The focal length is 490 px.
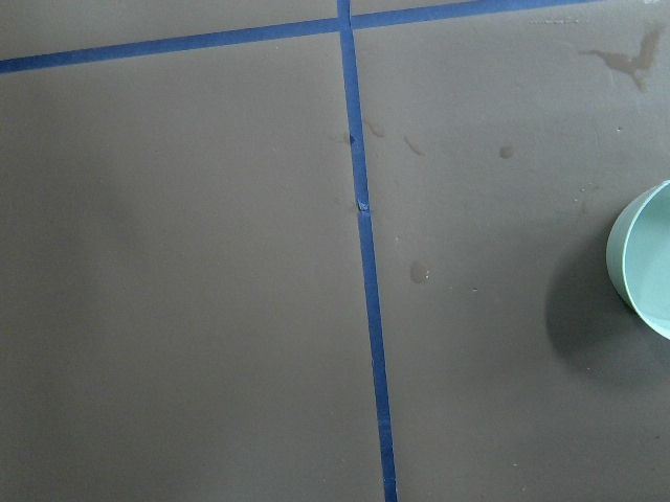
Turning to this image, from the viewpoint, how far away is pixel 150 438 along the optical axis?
0.375m

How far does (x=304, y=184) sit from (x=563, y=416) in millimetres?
261

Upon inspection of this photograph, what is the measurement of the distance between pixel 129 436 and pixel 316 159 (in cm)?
25.7

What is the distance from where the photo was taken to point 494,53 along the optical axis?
13.63 inches

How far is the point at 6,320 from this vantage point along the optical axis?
0.372 m

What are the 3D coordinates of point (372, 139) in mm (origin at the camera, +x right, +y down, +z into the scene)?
(27, -83, 354)

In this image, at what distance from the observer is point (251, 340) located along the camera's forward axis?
14.49 inches

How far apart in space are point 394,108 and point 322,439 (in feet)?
0.832

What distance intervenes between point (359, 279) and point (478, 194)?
0.107 meters

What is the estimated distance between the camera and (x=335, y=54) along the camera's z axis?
350 mm

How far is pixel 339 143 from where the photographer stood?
35.5cm

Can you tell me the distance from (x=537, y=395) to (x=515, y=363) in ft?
0.098

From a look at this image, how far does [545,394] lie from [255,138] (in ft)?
0.944

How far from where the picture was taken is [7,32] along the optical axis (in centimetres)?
35.6

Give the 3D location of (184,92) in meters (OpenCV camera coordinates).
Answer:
(-0.110, -0.118, 0.356)

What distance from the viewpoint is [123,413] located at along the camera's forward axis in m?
0.375

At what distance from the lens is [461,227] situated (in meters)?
0.357

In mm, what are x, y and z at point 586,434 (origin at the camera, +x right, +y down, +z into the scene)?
(189, 136, 365)
